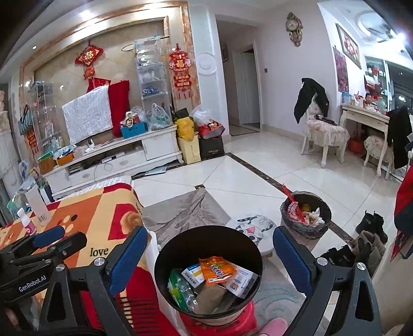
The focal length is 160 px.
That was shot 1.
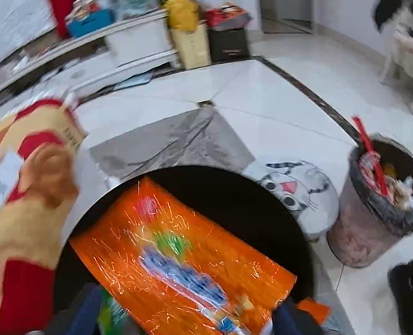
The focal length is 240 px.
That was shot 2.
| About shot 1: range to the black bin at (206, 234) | 0.35m |
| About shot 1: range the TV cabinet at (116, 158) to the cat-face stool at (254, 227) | 1.66m |
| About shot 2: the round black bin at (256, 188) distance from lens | 0.20m |
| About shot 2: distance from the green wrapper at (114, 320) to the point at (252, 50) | 2.15m |
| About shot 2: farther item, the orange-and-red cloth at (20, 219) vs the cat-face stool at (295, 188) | the cat-face stool |
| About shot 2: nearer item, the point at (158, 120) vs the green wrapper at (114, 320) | the green wrapper at (114, 320) |
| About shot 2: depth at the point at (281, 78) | 1.45m |
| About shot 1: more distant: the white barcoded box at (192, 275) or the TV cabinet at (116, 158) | the TV cabinet |
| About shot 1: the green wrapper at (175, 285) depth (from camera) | 0.27m |
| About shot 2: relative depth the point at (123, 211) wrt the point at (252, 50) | -1.73m |
